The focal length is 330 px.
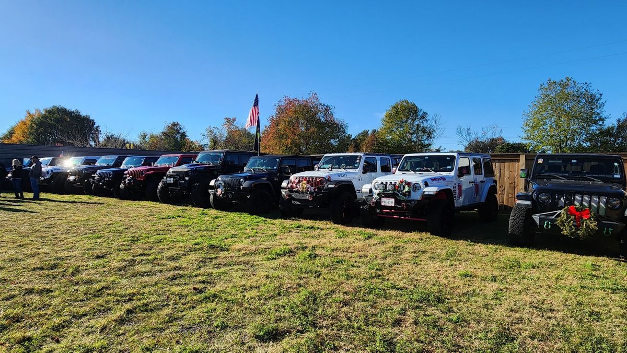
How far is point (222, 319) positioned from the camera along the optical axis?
3.03 metres

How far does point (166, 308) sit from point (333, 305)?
5.48 ft

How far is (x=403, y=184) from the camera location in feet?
21.1

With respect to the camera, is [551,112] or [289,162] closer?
[289,162]

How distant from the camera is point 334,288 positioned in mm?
3781

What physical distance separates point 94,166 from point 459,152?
1443 centimetres

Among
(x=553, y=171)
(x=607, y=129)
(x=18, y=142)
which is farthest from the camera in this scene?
(x=18, y=142)

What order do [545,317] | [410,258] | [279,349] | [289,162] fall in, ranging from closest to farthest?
[279,349] < [545,317] < [410,258] < [289,162]

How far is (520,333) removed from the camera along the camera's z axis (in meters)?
2.82

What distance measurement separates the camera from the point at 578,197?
16.5 ft

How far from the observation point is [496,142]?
42062 mm

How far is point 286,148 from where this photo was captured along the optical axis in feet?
95.8

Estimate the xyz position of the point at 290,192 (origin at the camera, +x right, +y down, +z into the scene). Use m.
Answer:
(-0.58, 0.40, 8.24)

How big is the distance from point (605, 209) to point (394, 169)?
3.92 m

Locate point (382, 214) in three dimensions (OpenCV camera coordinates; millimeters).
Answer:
(1421, 794, 6781)

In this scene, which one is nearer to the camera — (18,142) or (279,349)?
(279,349)

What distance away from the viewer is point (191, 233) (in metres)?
6.69

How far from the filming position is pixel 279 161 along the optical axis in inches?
385

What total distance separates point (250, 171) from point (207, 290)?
634cm

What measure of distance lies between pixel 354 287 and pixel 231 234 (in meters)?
3.58

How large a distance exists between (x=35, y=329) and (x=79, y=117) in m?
58.7

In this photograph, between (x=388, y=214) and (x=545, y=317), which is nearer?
(x=545, y=317)

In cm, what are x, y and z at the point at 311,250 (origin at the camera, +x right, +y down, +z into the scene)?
(-3, 123, 542)
